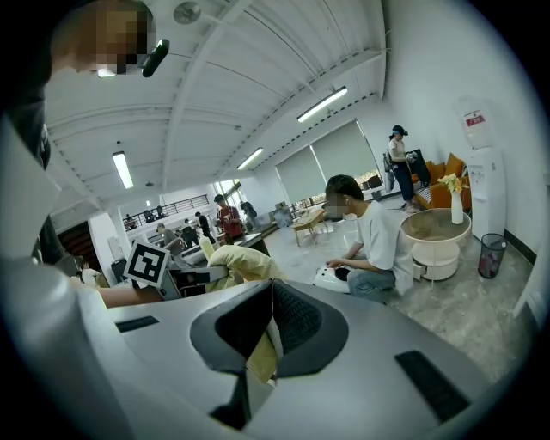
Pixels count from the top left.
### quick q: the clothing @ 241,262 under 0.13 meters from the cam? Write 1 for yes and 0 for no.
0

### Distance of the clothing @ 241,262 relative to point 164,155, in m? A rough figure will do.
The segment joining point 164,155 and the clothing @ 241,262 has a length of 2.9 meters.

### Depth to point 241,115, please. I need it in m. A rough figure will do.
In camera coordinates, point 241,115 has a depth of 2.1 meters.

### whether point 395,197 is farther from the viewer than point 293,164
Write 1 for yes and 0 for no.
0

